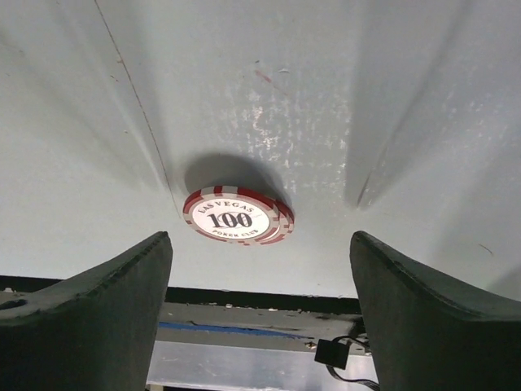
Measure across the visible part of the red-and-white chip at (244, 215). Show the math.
True size ≈ 3.9 cm
Opposite edges: (184, 207), (279, 221)
Apparent size = sqrt((279 - 184)^2 + (221 - 207)^2) = 96 px
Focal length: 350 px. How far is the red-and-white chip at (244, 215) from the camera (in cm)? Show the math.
Depth = focal length * true size / apparent size = 350 * 3.9 / 96 = 14.2 cm
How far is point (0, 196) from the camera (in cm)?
16.4
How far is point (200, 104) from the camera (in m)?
0.109
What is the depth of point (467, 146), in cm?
11.4
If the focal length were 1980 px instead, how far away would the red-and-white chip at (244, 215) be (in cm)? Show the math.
Depth = focal length * true size / apparent size = 1980 * 3.9 / 96 = 80.4 cm
